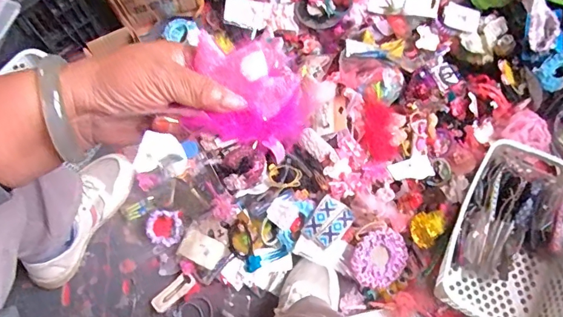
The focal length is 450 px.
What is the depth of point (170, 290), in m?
0.73
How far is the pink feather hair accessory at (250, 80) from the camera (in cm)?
32.1
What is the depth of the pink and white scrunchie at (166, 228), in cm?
76.1
